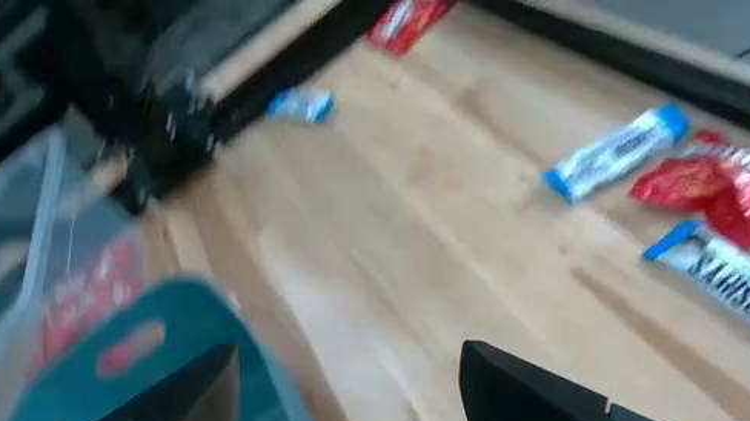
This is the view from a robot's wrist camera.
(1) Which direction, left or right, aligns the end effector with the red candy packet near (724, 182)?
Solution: Right.
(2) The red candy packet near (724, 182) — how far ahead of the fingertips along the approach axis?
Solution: 194 millimetres.
